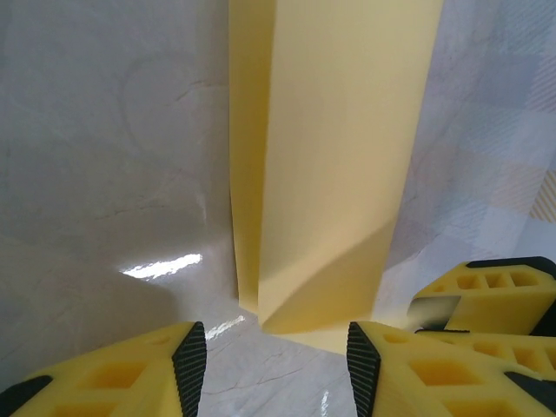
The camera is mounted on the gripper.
Question: Range to the paper near [335, 165]?
a: 11.5 cm
b: 7.6 cm
Answer: a: 11.5 cm

Question: Checking: how far is point [368, 58] from my camera right now?
a: 10.9 cm
b: 15.6 cm
Answer: a: 10.9 cm

Question: Give the depth of point [118, 148] relative to the camera.
a: 21.1 cm
b: 37.4 cm
c: 12.0 cm
d: 6.8 cm
Answer: d: 6.8 cm

Question: How far is point [118, 148] from the paper near [335, 165]?
a: 7.0 cm
b: 3.1 cm
c: 4.6 cm
d: 2.0 cm
Answer: a: 7.0 cm

Question: How distant is point [368, 58] from point [471, 74]?
a: 10.7 cm
b: 18.1 cm
Answer: a: 10.7 cm

Question: how much further is point [471, 74] than point [250, 95] from the cam
a: 27.6 cm
b: 16.4 cm
c: 9.8 cm
d: 46.4 cm
Answer: c: 9.8 cm

Question: If I'm looking through this camera, how far away is point [220, 325]?
a: 19.0 cm
b: 6.1 cm
c: 10.8 cm
Answer: c: 10.8 cm

Question: I wonder if point [97, 278] is further away from the camera than point [528, 241].
a: Yes
b: No
Answer: b: No

